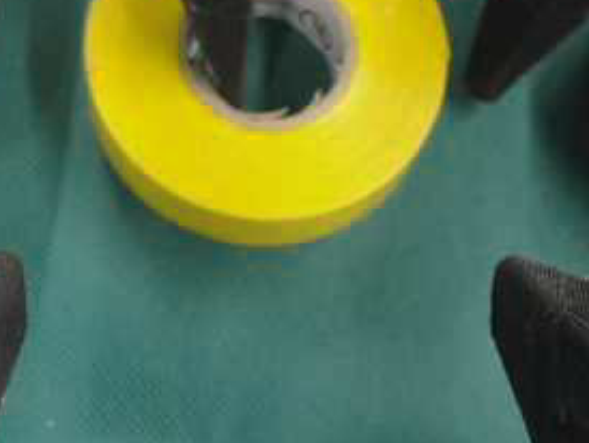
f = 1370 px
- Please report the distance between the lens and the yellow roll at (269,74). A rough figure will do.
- about 0.29 meters
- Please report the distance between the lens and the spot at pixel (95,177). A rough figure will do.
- about 0.28 meters
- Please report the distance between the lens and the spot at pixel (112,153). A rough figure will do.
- about 0.27 meters
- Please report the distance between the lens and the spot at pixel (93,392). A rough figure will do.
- about 0.27 meters
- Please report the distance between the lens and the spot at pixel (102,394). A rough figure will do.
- about 0.27 meters
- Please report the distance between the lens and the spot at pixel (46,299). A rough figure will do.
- about 0.27 meters
